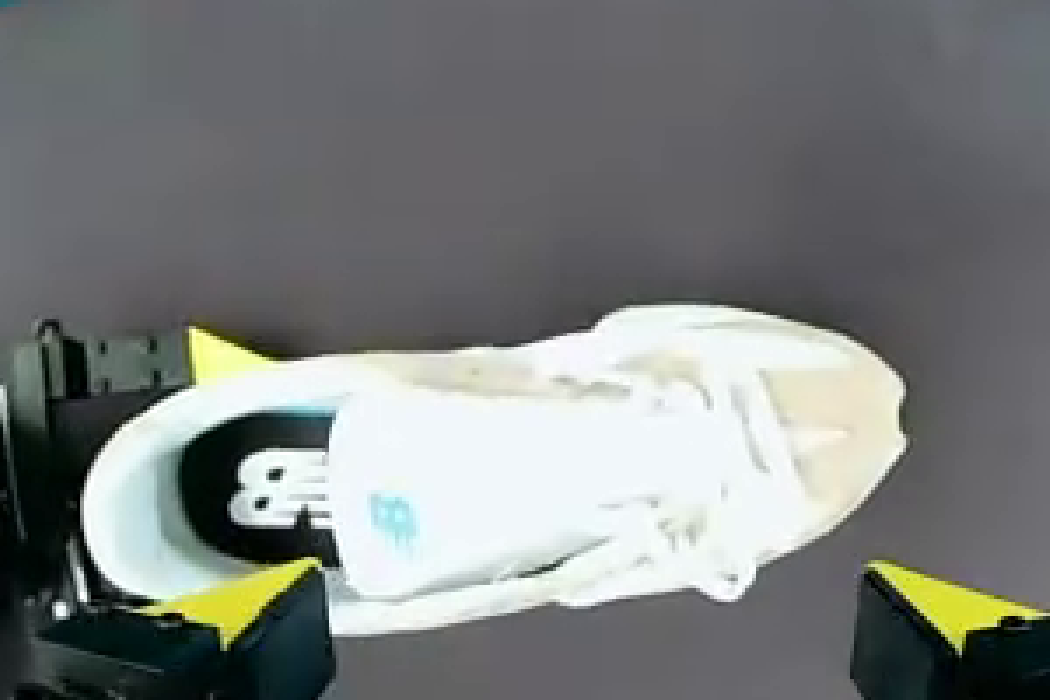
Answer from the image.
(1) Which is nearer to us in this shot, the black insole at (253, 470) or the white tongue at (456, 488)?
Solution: Closer: the white tongue
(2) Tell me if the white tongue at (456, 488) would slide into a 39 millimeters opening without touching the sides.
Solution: no
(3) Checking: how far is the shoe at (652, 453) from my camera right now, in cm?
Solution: It's about 21.7 centimeters away.
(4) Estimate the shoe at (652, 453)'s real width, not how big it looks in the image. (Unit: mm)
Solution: Looks like 81 millimeters.
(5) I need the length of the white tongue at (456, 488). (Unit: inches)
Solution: 3.9 inches or so.
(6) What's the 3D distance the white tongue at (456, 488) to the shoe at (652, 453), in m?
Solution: It comes to 0.059 meters.
